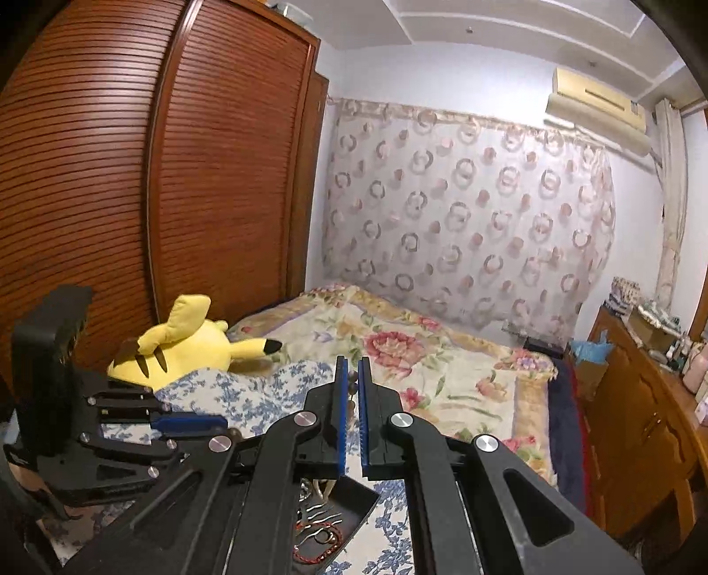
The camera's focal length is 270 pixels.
additional distance the spot at (263, 132) beyond the spot at (171, 180): 27.5 cm
lens-to-slatted wooden wardrobe located at (132, 176) distance: 57.7 cm
lens-to-tray located at (354, 500) distance: 26.2 cm
the spot at (513, 120) observed depth: 138.2 cm
the spot at (325, 177) depth value: 215.8 cm
